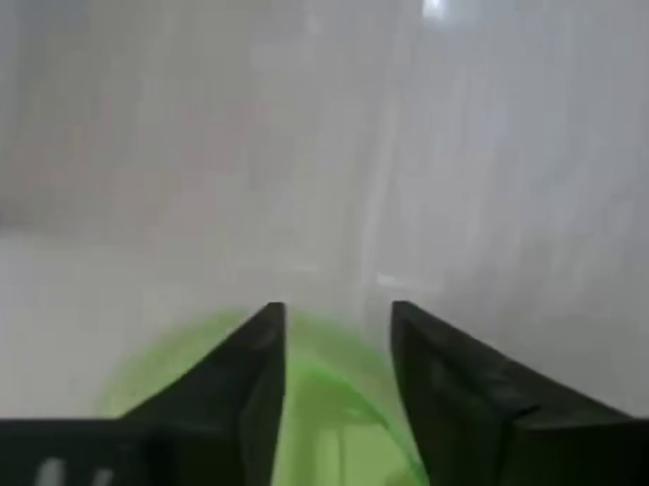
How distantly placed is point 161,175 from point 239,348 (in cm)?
14.6

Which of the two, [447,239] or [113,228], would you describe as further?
[113,228]

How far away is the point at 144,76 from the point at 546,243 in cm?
18.6

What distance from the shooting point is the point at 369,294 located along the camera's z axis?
16.9 cm

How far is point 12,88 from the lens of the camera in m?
0.237

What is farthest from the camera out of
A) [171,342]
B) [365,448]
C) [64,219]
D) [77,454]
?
[64,219]

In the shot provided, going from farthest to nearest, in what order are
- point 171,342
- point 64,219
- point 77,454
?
point 64,219 → point 171,342 → point 77,454

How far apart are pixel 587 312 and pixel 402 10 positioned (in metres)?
0.129

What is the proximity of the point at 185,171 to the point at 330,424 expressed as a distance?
12.1cm

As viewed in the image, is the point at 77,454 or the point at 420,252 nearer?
the point at 77,454

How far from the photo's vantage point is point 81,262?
209 mm

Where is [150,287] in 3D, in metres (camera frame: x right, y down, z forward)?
(-0.076, 0.019, 0.196)

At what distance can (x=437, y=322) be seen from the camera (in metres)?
0.092

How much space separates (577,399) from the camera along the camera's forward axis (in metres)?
0.064

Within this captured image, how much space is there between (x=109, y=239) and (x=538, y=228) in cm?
17.8

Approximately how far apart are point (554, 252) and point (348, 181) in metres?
0.075

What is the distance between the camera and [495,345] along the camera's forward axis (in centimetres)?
15.5

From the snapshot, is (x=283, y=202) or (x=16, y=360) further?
(x=16, y=360)

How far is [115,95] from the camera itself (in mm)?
216

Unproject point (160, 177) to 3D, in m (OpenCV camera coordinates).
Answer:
(-0.074, -0.030, 0.202)

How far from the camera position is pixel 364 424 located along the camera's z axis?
0.163 metres

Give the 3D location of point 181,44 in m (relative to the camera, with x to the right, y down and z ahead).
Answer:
(-0.067, -0.092, 0.209)

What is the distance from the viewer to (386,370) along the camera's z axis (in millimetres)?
164
